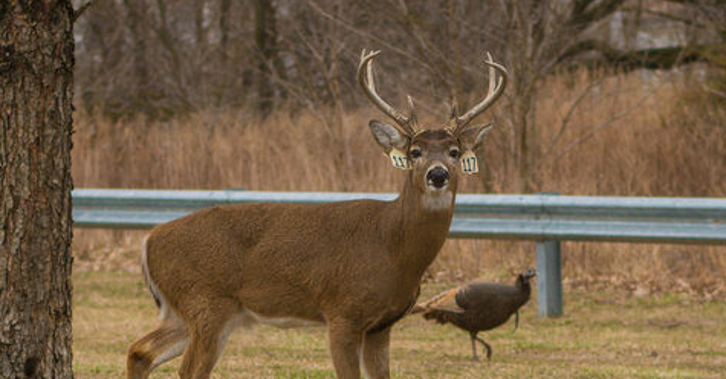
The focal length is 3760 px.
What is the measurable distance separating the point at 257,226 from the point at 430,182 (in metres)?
1.49

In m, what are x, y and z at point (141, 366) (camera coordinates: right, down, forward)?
(-1.03, 0.82, 17.48)

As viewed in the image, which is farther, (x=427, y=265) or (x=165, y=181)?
(x=165, y=181)

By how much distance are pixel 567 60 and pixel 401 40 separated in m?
6.43

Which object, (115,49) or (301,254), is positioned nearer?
(301,254)

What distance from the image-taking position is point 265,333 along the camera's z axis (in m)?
27.7

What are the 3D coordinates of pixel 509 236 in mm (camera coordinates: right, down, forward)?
(1162, 369, 29758)

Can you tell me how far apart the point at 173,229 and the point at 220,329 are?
627 mm

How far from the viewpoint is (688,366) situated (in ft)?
77.4

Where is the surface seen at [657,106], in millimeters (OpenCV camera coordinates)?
(3142, -887, 40040)

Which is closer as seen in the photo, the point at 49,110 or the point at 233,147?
the point at 49,110

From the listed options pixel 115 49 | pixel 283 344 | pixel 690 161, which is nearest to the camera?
pixel 283 344

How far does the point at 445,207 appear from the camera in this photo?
1655cm

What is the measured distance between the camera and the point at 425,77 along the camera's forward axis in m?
39.2

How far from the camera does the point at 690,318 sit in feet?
93.5

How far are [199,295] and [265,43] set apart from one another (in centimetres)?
4307

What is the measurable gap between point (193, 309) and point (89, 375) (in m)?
6.26

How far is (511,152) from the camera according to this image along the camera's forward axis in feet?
122

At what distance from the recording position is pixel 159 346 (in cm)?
1760

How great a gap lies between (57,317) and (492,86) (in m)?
2.76

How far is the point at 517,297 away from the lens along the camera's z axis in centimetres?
2361

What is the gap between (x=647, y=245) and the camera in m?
32.1

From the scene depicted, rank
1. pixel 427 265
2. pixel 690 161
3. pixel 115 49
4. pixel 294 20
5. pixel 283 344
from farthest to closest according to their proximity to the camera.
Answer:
pixel 115 49 → pixel 294 20 → pixel 690 161 → pixel 283 344 → pixel 427 265
